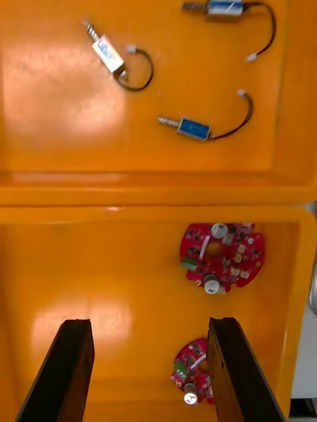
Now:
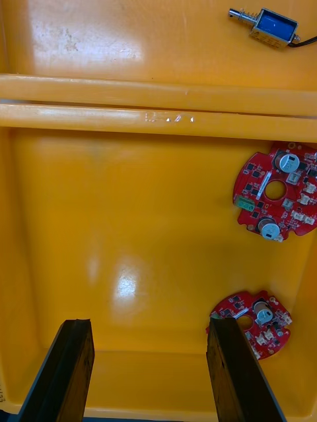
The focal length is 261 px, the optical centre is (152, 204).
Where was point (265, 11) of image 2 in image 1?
[184, 119]
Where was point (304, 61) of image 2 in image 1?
[223, 149]
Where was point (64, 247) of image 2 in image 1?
[37, 309]
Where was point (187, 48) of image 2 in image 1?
[128, 144]
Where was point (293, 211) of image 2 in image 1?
[232, 267]
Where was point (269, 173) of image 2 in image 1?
[208, 236]
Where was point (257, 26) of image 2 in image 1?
[179, 128]
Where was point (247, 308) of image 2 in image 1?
[206, 354]
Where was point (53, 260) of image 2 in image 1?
[27, 321]
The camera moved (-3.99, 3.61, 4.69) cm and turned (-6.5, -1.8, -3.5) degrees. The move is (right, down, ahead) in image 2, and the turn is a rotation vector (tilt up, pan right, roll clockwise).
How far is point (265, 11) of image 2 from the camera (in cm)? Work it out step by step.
Match in image 1: (184, 119)
Lens distortion: too large to triangulate
Depth by eye ~ 19.0 cm
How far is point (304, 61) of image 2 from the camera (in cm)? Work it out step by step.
Match in image 1: (223, 149)
Lens distortion: too large to triangulate
Depth by eye ~ 21.2 cm
